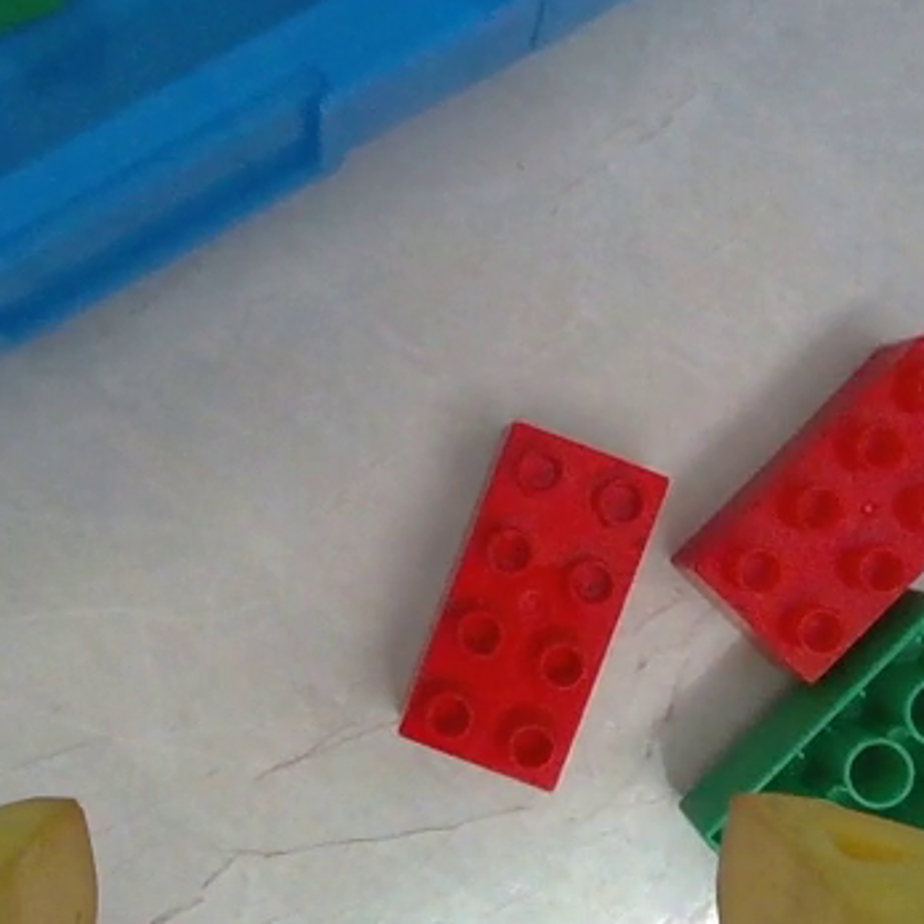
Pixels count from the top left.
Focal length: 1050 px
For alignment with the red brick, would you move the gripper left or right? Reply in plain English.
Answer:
The red brick is positioned to the gripper's right.
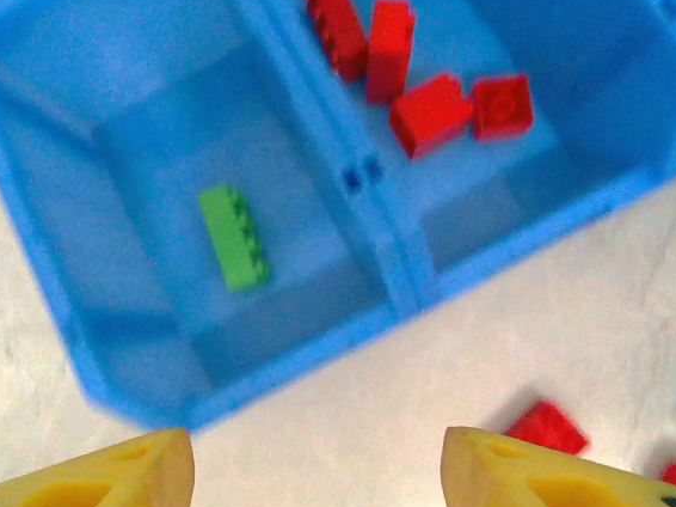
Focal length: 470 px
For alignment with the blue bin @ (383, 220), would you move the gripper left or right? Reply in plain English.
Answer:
The blue bin @ (383, 220) is positioned to the gripper's right.
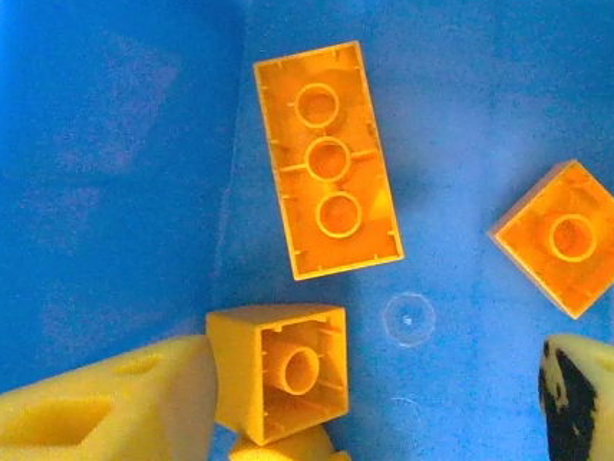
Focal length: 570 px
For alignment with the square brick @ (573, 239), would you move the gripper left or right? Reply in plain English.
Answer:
The square brick @ (573, 239) is positioned to the gripper's right.
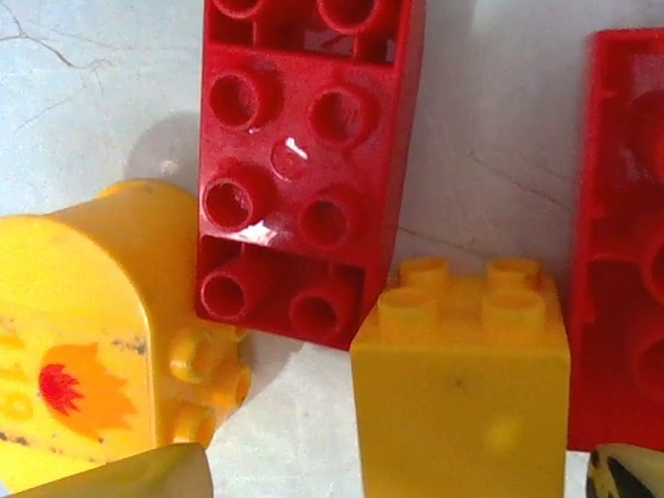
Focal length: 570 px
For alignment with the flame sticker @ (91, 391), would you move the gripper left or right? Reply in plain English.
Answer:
The flame sticker @ (91, 391) is positioned to the gripper's left.
